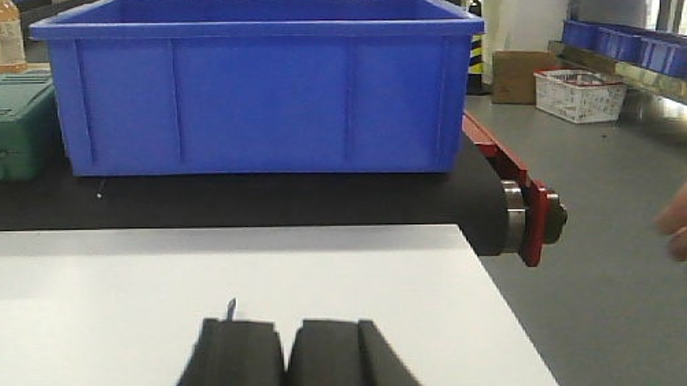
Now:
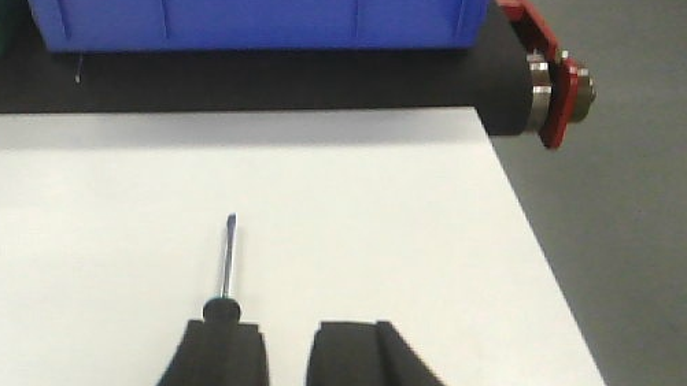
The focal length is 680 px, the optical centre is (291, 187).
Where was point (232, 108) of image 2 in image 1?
[236, 223]
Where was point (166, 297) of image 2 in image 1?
[171, 364]
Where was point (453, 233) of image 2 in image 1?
[440, 316]
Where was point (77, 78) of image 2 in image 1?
[99, 196]
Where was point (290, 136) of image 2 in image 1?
[289, 243]
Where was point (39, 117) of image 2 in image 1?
[60, 230]
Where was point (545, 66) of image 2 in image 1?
[517, 190]
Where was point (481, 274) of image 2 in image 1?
[468, 347]
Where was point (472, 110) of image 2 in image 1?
[454, 225]
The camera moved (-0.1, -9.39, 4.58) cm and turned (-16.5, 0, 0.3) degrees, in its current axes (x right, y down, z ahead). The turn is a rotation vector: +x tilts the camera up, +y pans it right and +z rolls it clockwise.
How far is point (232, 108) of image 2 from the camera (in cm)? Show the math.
In image 1: (236, 223)
Lens distortion: small
Corrected for the turn = (236, 223) rotated by (16.5, 0, -0.3) degrees = (234, 24)
Parallax in y = 24 − 108 = -84 px
Pixels from centre = 24 − 187 = -163 px
Depth = (focal length × move down − pixels from centre × move ahead) / parallax = (680 × (-9.39) − (-163) × 4.58) / (-84) = (-6385.2 − (-746.54)) / (-84) = -5638.66 / (-84) = 67.1 cm
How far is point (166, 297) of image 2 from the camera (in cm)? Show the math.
In image 1: (171, 364)
Lens distortion: small
Corrected for the turn = (171, 364) rotated by (16.5, 0, -0.3) degrees = (175, 165)
Parallax in y = 165 − 297 = -132 px
Pixels from centre = 165 − 187 = -22 px
Depth = (focal length × move down − pixels from centre × move ahead) / parallax = (680 × (-9.39) − (-22) × 4.58) / (-132) = (-6385.2 − (-100.76)) / (-132) = -6284.44 / (-132) = 47.6 cm
